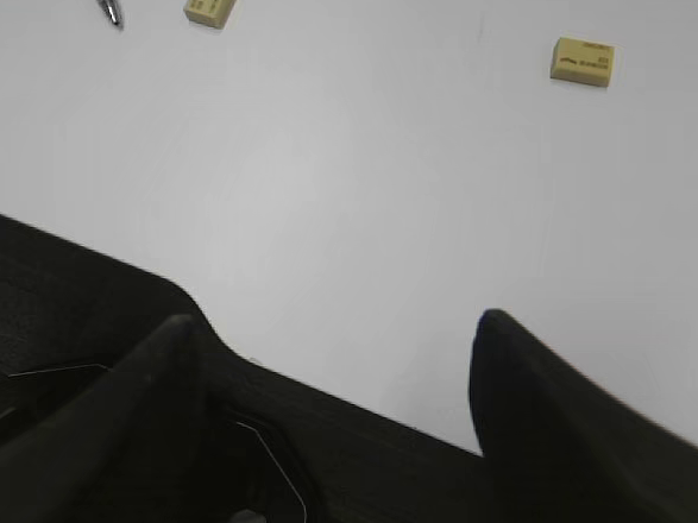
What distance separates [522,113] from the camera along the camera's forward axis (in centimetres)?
33.9

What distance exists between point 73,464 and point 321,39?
0.324 metres

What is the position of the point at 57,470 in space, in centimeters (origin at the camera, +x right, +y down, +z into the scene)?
(-3.4, 2.4, 6.9)

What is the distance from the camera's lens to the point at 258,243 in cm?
32.3

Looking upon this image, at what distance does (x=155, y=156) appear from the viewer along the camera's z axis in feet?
1.104

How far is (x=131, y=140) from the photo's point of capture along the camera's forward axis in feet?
1.113

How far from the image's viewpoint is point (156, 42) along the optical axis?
1.162ft

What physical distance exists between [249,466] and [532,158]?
27.05 inches

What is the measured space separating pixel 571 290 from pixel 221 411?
2.425 ft

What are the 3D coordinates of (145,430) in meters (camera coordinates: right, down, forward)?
(-0.031, 0.026, 0.091)

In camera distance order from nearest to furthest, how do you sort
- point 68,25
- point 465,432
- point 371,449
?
point 465,432
point 68,25
point 371,449

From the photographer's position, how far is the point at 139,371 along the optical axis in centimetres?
9.4

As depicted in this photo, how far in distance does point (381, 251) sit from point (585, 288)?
0.110 m

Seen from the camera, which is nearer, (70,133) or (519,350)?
(519,350)

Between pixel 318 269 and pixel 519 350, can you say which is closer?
pixel 519 350

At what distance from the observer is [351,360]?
30.7 centimetres

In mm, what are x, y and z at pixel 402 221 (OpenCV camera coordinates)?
(30, -22, 324)

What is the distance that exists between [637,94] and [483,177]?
0.345ft

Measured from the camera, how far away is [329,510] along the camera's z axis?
0.956 m

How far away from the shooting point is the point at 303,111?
34.1 centimetres

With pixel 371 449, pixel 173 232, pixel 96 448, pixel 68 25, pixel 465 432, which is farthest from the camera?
pixel 371 449

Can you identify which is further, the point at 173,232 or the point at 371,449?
the point at 371,449

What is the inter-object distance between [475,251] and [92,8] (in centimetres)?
27.9
